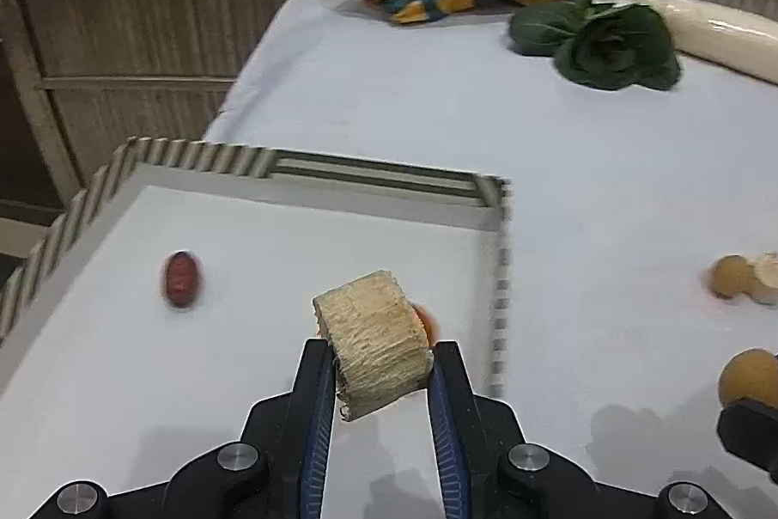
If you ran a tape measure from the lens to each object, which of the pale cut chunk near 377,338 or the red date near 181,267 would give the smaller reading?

The pale cut chunk

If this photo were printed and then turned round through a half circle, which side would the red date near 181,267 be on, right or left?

Right

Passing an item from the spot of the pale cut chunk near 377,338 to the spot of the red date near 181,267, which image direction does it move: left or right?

Left

